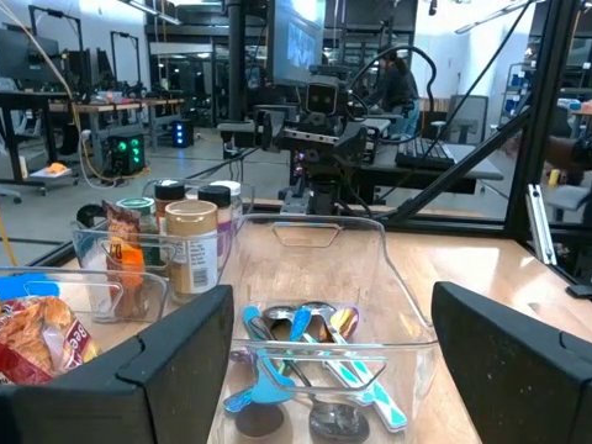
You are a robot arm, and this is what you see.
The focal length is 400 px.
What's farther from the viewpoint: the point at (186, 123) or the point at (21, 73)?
point at (186, 123)
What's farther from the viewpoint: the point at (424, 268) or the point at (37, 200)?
point at (37, 200)
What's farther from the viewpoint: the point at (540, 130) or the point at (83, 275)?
point at (540, 130)
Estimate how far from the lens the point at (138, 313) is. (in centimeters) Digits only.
42.6
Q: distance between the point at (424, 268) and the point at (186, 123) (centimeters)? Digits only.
476.7
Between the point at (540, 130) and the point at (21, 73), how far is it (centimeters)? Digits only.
422.7
